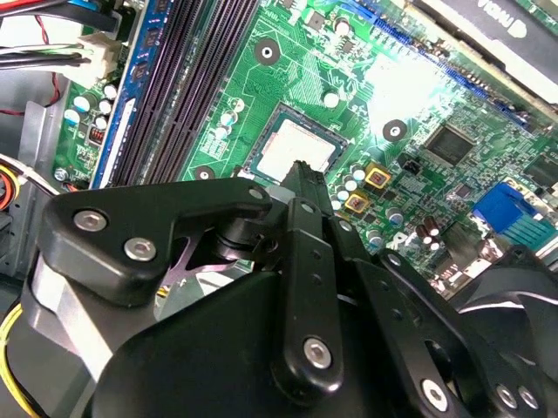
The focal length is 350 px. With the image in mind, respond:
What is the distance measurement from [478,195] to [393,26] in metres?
0.111

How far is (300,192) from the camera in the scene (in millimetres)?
140

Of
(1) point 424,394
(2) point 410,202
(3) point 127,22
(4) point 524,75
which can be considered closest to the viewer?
(1) point 424,394

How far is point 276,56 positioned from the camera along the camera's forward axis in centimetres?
16.4

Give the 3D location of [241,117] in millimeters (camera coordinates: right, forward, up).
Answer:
(-19, 181, 47)

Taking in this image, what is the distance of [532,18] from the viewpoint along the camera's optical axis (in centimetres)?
9.0

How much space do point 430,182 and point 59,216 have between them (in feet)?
0.593

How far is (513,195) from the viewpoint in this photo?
0.188 metres

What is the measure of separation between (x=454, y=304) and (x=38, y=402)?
0.813ft

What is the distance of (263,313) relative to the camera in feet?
0.243

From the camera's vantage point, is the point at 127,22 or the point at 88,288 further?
the point at 127,22

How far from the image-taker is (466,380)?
89mm

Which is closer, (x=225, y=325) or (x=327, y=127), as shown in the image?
(x=225, y=325)

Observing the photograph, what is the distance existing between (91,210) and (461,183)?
0.610ft

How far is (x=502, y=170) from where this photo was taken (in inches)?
7.35

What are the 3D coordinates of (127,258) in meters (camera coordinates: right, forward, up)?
(-0.029, 0.067, -0.010)

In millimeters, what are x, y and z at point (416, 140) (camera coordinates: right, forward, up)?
(73, 181, 35)

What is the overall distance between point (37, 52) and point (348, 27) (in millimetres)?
124

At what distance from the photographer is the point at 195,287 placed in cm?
21.0

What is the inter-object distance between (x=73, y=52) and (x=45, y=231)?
0.110 metres

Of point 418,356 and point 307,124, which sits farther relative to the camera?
point 307,124

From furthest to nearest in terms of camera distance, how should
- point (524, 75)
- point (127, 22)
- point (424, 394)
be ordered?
point (127, 22)
point (524, 75)
point (424, 394)

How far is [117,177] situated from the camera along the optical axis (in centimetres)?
19.5
